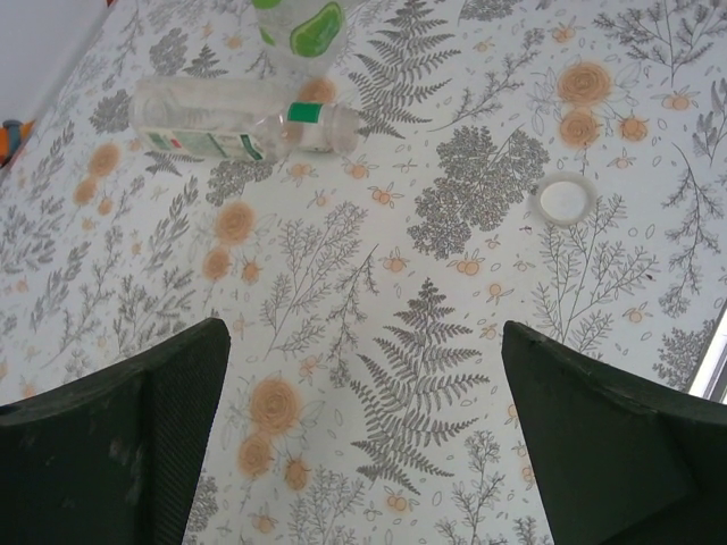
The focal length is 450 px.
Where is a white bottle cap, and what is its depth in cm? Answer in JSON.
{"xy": [566, 195], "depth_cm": 34.2}
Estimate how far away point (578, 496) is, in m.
0.098
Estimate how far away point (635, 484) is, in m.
0.078
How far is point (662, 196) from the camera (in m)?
0.324
